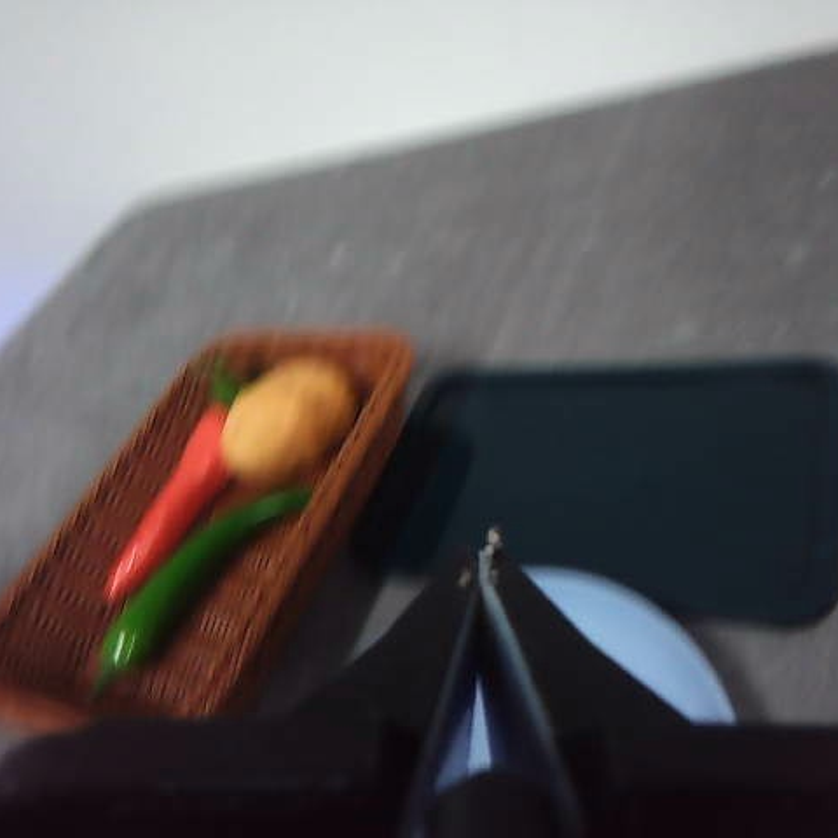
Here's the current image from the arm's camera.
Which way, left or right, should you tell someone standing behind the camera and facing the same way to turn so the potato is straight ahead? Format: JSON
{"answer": "left"}
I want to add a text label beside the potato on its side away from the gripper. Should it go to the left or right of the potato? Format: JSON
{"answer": "left"}
